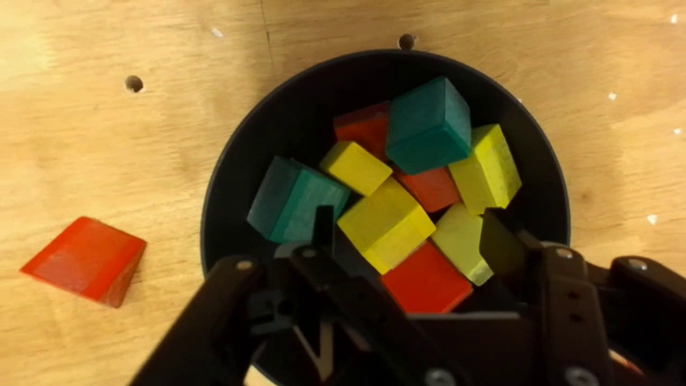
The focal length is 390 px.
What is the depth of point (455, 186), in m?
0.208
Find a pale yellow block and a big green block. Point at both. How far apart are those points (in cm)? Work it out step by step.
Pale yellow block: pixel (351, 164), depth ≈ 19.8 cm
Big green block: pixel (430, 124), depth ≈ 17.0 cm
Offset in the image plane ≈ 3.7 cm
Depth offset = 19.8 − 17.0 = 2.8 cm
Total distance = √(offset in the image plane² + depth offset²) = √(3.7² + 2.8²) = 4.6 cm
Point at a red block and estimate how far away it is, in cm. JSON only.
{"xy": [87, 263], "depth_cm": 20.8}
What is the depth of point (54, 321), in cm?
23.9
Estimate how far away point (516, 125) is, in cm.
18.5
